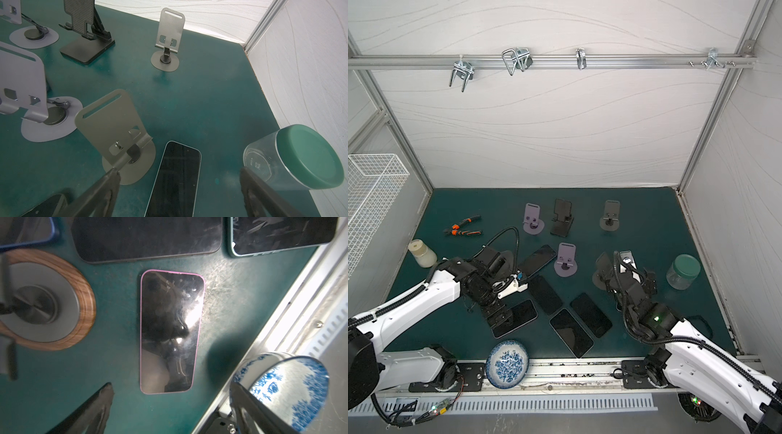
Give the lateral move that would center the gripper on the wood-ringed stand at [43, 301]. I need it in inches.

Left 4.6 inches

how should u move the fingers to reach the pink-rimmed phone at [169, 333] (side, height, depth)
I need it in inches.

Left 0.1 inches, then up 0.4 inches, then forward 2.6 inches

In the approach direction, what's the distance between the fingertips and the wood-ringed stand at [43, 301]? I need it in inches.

1.9 inches

